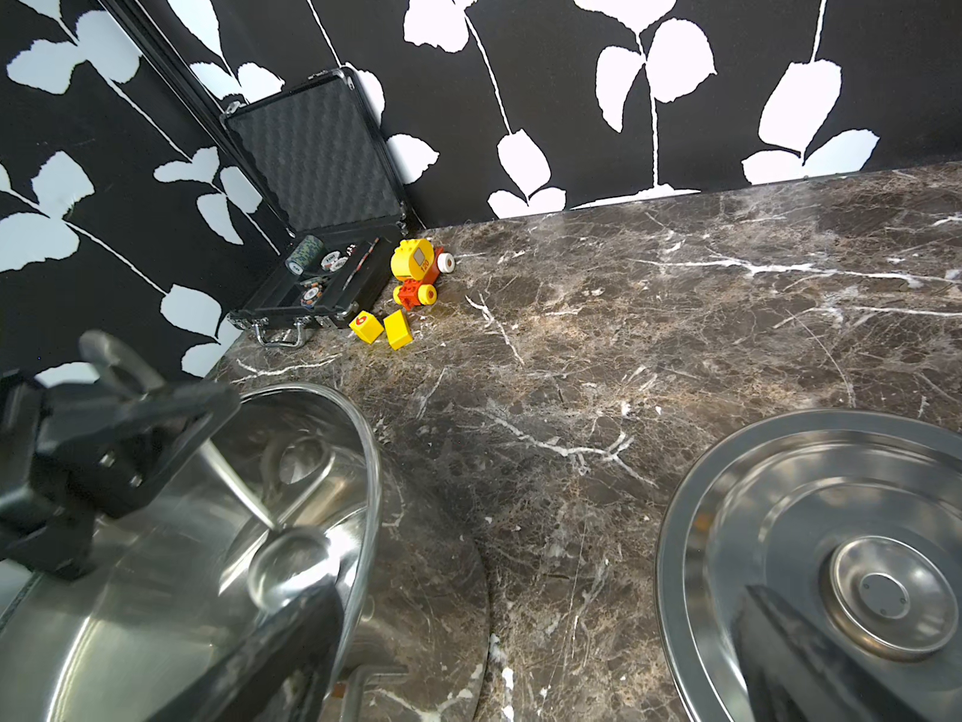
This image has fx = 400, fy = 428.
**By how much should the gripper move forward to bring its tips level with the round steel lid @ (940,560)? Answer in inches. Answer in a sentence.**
Measured along the approach axis, the fingertips are short of the round steel lid @ (940,560) by 4.1 inches.

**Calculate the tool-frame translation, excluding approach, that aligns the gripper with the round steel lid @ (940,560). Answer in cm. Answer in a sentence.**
The sideways and vertical offset from the gripper's axis to the round steel lid @ (940,560) is 23.9 centimetres right and 11.0 centimetres down.

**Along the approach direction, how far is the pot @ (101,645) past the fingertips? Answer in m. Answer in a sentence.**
Counting only the direction the gripper points, the pot @ (101,645) is ahead of the jaw tips by 0.092 metres.

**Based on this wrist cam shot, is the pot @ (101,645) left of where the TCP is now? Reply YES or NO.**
YES

